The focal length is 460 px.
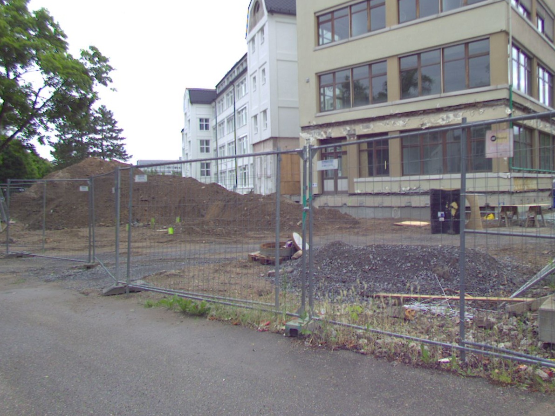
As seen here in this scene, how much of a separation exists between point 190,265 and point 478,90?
1853cm

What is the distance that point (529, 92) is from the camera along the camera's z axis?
86.2 feet

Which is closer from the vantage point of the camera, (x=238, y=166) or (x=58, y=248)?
(x=58, y=248)

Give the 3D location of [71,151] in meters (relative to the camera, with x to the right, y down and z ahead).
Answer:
(-34.10, -9.27, 79.50)

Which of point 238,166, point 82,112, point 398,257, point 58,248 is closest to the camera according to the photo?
point 398,257

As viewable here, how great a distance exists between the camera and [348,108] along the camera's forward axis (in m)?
28.2

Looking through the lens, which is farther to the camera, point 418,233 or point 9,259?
point 418,233

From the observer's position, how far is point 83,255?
13.2 metres

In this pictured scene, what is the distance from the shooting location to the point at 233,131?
70.7 meters

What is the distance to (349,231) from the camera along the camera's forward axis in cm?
1684

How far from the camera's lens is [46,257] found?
11.4 m

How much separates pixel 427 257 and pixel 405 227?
1072cm

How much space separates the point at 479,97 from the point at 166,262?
18.5 meters

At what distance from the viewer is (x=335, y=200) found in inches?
1143

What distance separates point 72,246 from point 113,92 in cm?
1216

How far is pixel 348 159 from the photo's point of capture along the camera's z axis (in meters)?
28.3

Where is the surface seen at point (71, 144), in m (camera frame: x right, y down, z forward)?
(-34.94, -10.54, 81.41)

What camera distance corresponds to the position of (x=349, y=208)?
2855 cm

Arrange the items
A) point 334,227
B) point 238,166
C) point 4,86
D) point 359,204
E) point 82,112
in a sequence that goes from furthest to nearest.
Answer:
point 238,166 → point 359,204 → point 82,112 → point 4,86 → point 334,227

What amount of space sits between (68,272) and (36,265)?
64.3 inches

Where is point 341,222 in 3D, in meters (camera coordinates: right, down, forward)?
(2.77, 0.60, 19.95)

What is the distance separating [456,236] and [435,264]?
8029 millimetres

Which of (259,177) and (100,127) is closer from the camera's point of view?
(259,177)
